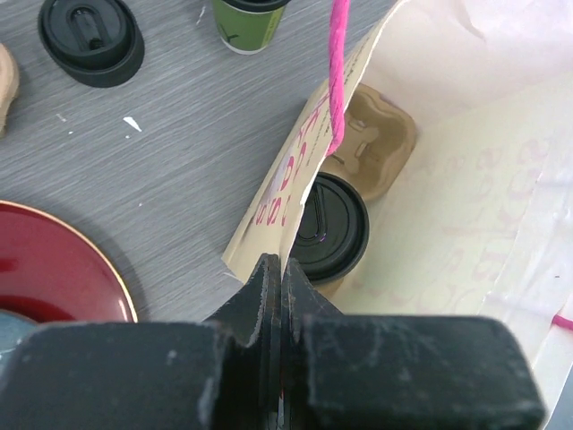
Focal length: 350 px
Along the optical axis, the brown pulp carrier at (376,148) is offset behind the cream paper bag at (466,179) by 8.0 centimeters.
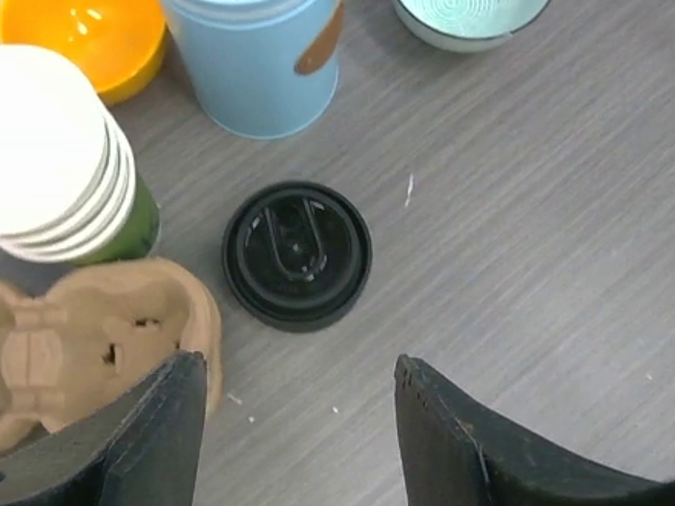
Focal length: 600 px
Along the optical axis, the bright orange bowl at (88,17) is offset behind the sky-blue cup at (256,71) by 8.3 centimeters.
